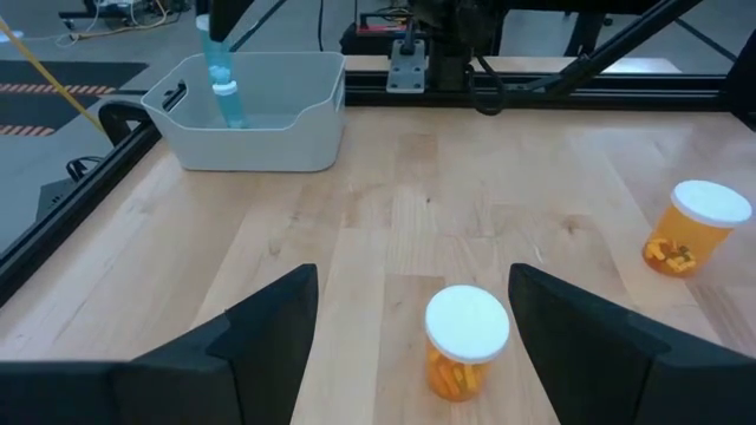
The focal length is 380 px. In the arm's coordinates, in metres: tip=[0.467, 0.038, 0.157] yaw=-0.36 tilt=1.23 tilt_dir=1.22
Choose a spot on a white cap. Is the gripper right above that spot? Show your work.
White cap: at (466, 314)
Spot straight below the gripper: below the image
Error right in the image ≈ 0.033 m
Error up in the image ≈ 0.054 m
Image right, in the arm's axes = (cos(yaw), sin(yaw)) = (cos(-0.36), sin(-0.36)) = (0.936, -0.352)
Image up, in the arm's axes = (-sin(yaw), cos(yaw)) = (0.352, 0.936)
Move = error right × image right + error up × image up = 0.033 × (0.936, -0.352) + 0.054 × (0.352, 0.936) = (0.050, 0.039) m
New position = tip + move = (0.467, 0.038) + (0.050, 0.039) = (0.517, 0.077) m
Distance to move = √(0.050² + 0.039²) = 0.063 m
Lined up (within 0.02 m)? 0.063 ≥ 0.02, so no
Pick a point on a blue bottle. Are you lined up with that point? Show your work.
Blue bottle: at (227, 92)
Spot straight below the gripper: below the image
Error right in the image ≈ -0.178 m
Error up in the image ≈ 0.325 m
Image right, in the arm's axes = (cos(yaw), sin(yaw)) = (cos(-0.36), sin(-0.36)) = (0.936, -0.352)
Image up, in the arm's axes = (-sin(yaw), cos(yaw)) = (0.352, 0.936)
Move = error right × image right + error up × image up = -0.178 × (0.936, -0.352) + 0.325 × (0.352, 0.936) = (-0.052, 0.367) m
New position = tip + move = (0.467, 0.038) + (-0.052, 0.367) = (0.415, 0.405) m
Distance to move = √((-0.052)² + 0.367²) = 0.371 m
Lined up (within 0.02 m)? 0.371 ≥ 0.02, so no
